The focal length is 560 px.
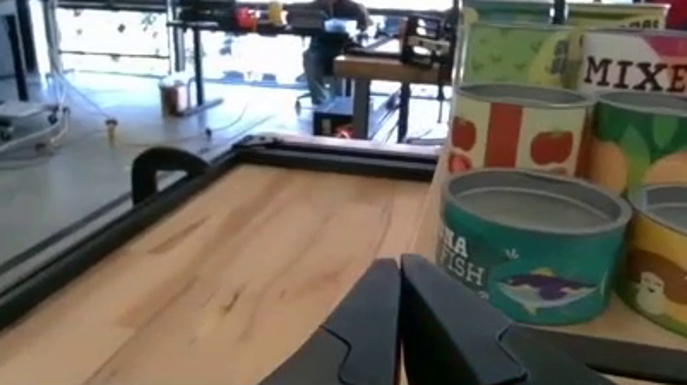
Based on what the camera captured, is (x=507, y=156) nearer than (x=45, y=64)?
Yes

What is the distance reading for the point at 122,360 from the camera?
1.268ft

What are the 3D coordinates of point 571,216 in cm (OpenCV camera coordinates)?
(8.3, 0.9, 20.2)

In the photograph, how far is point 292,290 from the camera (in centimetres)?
48.0

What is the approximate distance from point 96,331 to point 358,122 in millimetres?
1753

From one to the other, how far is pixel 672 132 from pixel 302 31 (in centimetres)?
364.9

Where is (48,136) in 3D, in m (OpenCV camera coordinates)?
(-1.877, -0.360, 3.513)

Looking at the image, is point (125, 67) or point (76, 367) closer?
point (76, 367)

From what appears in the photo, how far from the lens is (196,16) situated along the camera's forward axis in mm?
3945

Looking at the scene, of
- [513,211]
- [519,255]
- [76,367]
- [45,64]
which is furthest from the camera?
[45,64]

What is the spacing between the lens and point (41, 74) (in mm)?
4266

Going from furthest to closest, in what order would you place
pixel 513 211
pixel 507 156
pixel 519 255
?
1. pixel 507 156
2. pixel 513 211
3. pixel 519 255

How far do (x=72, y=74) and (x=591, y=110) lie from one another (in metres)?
5.138

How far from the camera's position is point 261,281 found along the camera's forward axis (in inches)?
19.35

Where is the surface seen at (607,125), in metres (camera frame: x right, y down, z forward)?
(0.117, -0.030, 0.244)

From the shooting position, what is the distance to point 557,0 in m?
0.389

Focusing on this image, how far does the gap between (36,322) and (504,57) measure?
39.0 centimetres

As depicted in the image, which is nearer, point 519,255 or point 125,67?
point 519,255

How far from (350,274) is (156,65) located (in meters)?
4.394

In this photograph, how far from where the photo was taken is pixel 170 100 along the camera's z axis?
4271 mm

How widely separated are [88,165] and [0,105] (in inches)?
39.47

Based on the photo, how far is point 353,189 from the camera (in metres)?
0.723

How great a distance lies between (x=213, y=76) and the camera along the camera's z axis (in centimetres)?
464.2
